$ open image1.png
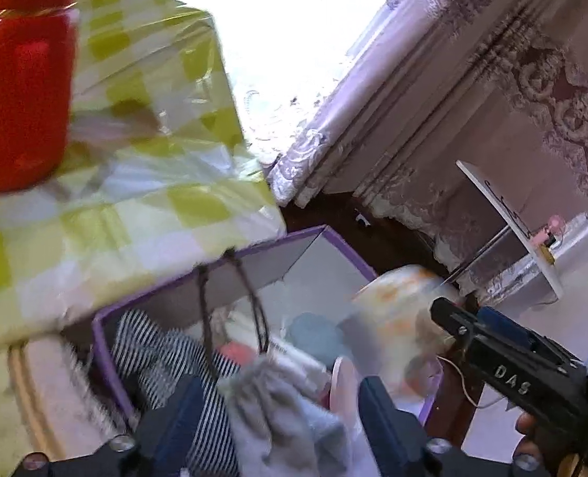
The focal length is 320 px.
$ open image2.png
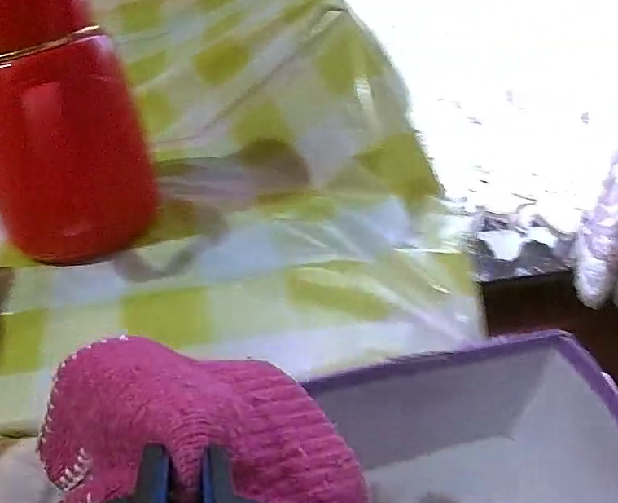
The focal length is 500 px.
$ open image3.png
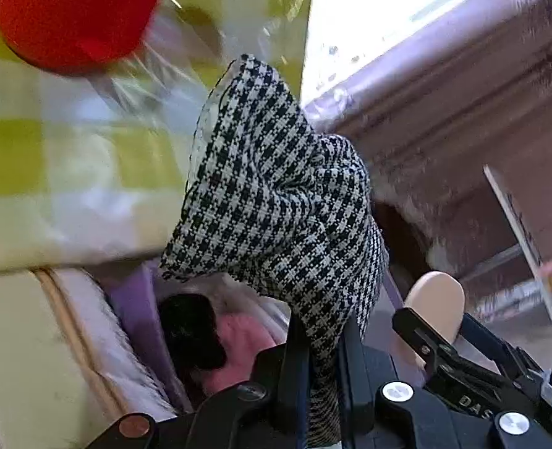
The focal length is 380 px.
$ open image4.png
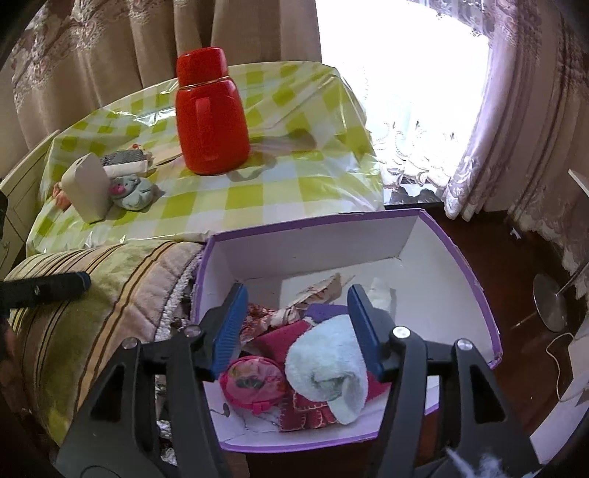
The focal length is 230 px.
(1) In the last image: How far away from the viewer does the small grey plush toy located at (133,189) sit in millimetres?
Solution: ~340 mm
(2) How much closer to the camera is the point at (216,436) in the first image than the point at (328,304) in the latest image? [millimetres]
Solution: 136 mm
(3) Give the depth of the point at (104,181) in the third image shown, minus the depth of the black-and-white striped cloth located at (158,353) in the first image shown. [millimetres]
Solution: 40 mm
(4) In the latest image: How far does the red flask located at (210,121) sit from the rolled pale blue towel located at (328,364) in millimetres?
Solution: ~365 mm
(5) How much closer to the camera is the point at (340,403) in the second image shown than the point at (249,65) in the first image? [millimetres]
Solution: 568 mm
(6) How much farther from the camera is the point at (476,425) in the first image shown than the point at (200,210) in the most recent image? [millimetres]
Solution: 749 mm
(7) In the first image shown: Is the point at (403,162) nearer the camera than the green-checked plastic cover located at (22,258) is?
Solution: nope
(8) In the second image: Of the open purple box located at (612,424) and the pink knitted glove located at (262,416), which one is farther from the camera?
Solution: the open purple box
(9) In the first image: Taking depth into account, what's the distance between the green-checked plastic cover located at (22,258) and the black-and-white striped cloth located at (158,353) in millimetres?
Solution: ~132 mm
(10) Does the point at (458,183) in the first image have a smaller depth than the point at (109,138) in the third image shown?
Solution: nope
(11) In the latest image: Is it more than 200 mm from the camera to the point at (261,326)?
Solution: yep
